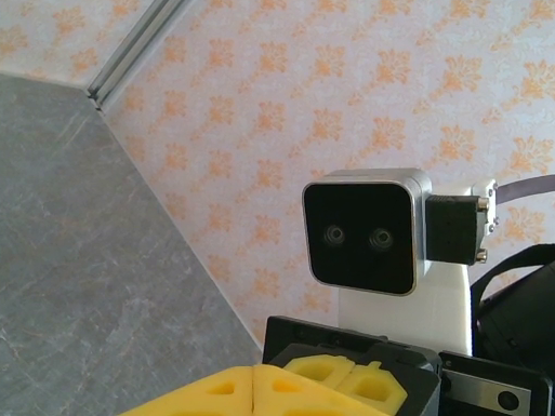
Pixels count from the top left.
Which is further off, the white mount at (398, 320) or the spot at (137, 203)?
The spot at (137, 203) is further.
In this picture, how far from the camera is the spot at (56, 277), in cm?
45.5 centimetres or so.
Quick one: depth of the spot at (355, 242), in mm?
I'd say 154 millimetres.
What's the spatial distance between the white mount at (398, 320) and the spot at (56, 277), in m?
It's about 0.417 metres.
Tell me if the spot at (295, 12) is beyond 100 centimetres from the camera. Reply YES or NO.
NO
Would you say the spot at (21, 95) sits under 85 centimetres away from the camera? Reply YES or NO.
YES
